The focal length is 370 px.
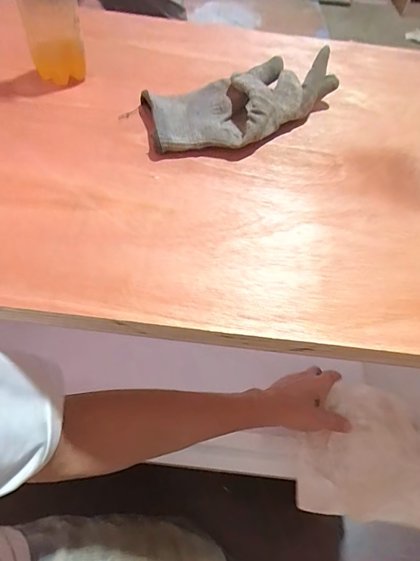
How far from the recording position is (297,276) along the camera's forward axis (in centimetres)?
27.0

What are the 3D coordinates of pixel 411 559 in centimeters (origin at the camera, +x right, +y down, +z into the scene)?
(35.8, 49.6, 65.5)

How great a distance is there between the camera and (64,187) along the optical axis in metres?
0.31

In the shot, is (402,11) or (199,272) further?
(402,11)

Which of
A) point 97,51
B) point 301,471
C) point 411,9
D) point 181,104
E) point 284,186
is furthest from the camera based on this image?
point 411,9

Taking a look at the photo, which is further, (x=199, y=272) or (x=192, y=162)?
(x=192, y=162)

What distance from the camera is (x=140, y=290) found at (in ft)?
0.84

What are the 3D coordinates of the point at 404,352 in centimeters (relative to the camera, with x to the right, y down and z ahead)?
(12.9, 4.7, 24.3)

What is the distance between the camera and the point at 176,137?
0.33 metres

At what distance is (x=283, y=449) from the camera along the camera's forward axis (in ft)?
1.69

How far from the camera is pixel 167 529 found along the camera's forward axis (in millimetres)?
545

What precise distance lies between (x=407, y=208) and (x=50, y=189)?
30.4 cm

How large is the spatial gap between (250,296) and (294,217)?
0.09 metres

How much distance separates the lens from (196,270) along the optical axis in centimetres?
26.8

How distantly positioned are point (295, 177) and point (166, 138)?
12.1 centimetres

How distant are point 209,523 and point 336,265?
609 mm

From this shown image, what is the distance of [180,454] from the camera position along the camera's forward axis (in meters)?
0.52

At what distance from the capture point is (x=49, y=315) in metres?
0.24

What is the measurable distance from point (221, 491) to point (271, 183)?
602 millimetres

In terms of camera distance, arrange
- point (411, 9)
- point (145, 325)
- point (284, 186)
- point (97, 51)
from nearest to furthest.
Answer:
point (145, 325), point (284, 186), point (97, 51), point (411, 9)

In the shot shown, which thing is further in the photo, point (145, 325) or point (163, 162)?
point (163, 162)

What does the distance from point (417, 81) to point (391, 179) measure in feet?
0.71

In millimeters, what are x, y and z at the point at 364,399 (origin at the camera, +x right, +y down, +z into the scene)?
(227, 175, 540)
